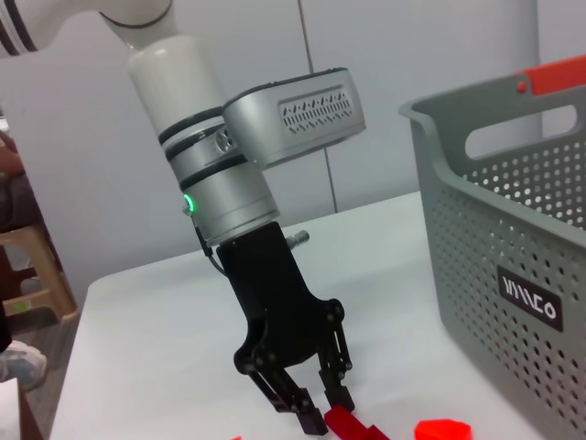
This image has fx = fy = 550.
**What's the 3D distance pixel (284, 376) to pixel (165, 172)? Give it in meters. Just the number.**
0.45

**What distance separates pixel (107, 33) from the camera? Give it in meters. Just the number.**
0.68

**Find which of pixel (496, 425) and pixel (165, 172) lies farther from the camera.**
pixel (165, 172)

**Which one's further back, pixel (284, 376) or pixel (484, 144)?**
pixel (484, 144)

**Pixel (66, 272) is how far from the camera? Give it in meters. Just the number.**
0.78

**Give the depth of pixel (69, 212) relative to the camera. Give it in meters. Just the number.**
0.75

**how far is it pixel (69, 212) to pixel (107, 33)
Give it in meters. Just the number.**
0.24

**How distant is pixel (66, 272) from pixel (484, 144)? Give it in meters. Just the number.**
0.63

